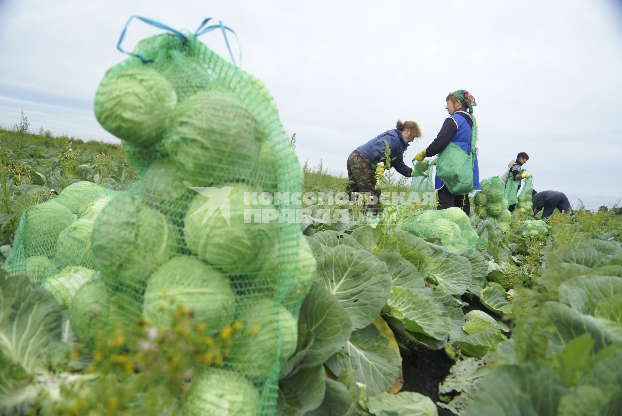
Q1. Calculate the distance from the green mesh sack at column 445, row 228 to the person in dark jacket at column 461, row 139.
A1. 1.71m

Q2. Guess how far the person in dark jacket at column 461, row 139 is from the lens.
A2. 4.87m

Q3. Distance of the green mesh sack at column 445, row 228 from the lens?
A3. 3.61m

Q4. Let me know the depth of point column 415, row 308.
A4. 2.36m

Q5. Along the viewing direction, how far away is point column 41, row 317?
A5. 1.58m

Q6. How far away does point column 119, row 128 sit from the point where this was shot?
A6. 1.57m

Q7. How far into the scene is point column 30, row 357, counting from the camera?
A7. 1.49m

